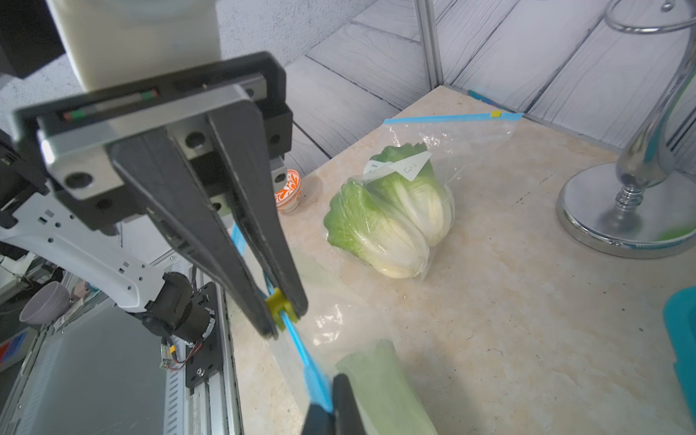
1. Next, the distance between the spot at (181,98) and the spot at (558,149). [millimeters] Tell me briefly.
The spot at (181,98) and the spot at (558,149) sit about 564 mm from each other.
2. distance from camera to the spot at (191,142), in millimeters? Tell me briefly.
The range from the camera to the spot at (191,142) is 104 mm.
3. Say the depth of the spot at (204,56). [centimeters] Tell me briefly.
The spot at (204,56) has a depth from the camera of 11.0 cm.
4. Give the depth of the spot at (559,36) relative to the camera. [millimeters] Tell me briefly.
The z-distance from the camera to the spot at (559,36) is 462 mm.
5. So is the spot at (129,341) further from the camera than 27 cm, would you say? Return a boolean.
true
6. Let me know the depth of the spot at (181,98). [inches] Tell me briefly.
In camera coordinates, the spot at (181,98) has a depth of 3.8 in.
